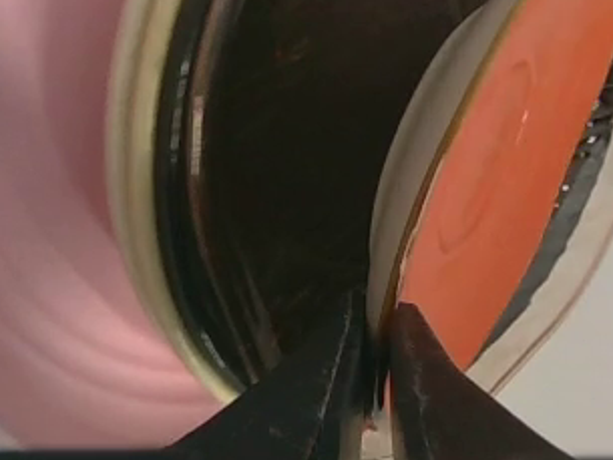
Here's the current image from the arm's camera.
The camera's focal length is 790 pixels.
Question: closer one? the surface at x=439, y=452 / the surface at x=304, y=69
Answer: the surface at x=439, y=452

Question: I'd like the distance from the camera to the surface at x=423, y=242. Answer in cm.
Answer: 14.0cm

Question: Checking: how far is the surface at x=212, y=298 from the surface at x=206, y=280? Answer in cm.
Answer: 0.4cm

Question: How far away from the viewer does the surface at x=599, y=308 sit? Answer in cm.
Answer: 23.7cm

